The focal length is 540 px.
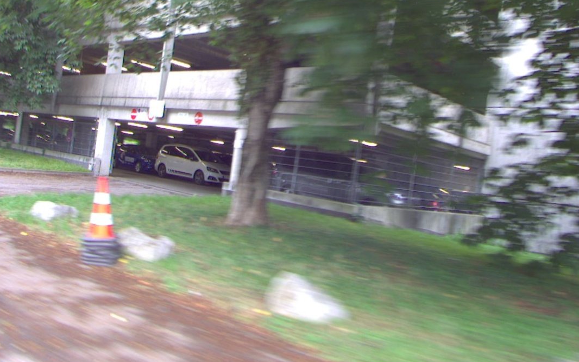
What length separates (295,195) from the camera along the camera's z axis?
44.7 feet

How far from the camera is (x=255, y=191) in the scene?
9.21 metres

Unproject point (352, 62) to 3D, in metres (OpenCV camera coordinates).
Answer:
(0.43, -0.79, 3.73)

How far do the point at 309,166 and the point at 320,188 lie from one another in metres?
0.62

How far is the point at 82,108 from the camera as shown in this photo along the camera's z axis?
71.3 ft

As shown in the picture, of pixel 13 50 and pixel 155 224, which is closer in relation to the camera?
pixel 155 224

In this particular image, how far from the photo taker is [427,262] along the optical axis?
8509 mm

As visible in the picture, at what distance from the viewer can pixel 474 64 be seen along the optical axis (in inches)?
196

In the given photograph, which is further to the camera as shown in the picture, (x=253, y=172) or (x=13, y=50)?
(x=13, y=50)

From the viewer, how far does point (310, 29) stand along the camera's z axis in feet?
11.3

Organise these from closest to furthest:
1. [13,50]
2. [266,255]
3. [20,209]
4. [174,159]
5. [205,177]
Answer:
1. [266,255]
2. [20,209]
3. [13,50]
4. [205,177]
5. [174,159]

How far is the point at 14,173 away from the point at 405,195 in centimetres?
1277

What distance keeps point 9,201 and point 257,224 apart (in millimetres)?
4989

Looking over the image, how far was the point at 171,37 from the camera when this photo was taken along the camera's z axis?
29.3 ft

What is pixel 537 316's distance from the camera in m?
6.28

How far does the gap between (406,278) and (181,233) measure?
3.55 m

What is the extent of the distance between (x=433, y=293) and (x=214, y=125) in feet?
34.7

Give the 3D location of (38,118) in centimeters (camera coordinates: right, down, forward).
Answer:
(-1155, -278, 2431)

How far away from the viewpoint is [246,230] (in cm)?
898

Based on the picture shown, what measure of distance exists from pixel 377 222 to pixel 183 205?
4.73 meters

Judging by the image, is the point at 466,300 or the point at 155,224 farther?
the point at 155,224

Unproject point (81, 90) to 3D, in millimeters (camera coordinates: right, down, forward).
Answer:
(-8502, -3544, 21573)

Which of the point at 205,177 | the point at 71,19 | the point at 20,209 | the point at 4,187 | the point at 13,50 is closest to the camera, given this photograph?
the point at 20,209
